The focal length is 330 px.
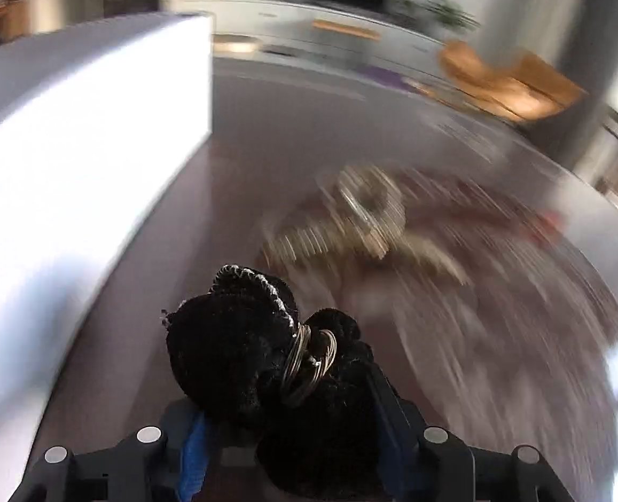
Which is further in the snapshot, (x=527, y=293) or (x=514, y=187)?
(x=514, y=187)

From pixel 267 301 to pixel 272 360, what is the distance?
0.70 inches

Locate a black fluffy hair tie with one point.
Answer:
(239, 351)

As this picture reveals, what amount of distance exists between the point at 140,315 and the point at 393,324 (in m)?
0.122

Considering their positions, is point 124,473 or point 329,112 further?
point 329,112

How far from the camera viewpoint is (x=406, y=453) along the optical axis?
0.067 m

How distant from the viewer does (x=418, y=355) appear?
0.491 ft

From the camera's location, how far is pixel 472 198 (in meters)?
0.260

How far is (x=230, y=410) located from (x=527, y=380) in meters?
0.167

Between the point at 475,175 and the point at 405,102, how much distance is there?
157mm

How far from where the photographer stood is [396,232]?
0.550 feet

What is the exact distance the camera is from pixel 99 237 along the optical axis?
0.415 ft

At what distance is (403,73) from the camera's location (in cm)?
237.5

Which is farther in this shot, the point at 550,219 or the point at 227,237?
the point at 550,219

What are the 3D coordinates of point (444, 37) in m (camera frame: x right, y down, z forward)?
(1.152, -1.822, 2.176)

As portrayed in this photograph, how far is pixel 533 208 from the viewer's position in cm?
28.8

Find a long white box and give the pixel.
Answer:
(30, 185)

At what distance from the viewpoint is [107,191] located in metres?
0.125

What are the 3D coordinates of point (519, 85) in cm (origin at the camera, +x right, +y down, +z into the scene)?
(112.7, -91.3, 133.1)
